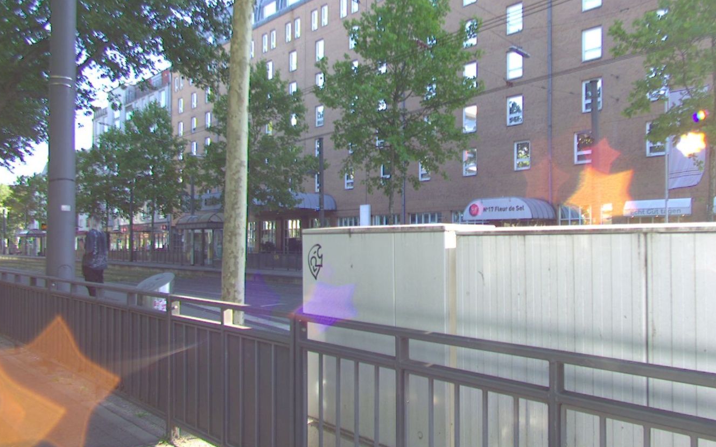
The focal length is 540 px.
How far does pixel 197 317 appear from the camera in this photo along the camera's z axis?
34.0 feet

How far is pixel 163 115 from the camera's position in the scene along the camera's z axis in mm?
41248

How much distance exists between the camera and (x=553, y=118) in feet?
99.4

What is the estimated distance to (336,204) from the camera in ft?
145

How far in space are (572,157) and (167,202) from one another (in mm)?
26869

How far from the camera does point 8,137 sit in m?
38.6

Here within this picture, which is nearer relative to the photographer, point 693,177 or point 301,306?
point 301,306

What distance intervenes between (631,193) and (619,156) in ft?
6.74

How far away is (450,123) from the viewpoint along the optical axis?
19489 millimetres

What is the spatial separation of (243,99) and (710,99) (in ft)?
41.4

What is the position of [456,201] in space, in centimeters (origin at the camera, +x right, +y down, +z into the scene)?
(657, -139, 3520)

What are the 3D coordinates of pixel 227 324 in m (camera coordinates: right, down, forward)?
(-2.31, 1.76, 9.78)

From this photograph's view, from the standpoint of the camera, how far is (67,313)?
537 cm

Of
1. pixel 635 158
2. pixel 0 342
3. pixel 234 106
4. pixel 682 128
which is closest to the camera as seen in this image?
pixel 234 106

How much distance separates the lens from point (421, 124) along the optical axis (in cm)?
1982

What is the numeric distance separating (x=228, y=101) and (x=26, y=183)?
262ft

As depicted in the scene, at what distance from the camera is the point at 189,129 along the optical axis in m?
64.2

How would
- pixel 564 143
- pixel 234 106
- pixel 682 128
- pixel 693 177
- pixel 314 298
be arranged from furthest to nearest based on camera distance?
pixel 564 143 → pixel 693 177 → pixel 314 298 → pixel 682 128 → pixel 234 106

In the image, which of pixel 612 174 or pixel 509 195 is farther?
pixel 509 195

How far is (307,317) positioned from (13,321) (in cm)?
609

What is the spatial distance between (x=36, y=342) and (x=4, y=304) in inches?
49.6

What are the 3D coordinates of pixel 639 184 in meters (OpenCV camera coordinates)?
(14.42, -1.94, 26.57)

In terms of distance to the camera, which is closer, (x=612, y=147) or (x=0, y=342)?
(x=0, y=342)
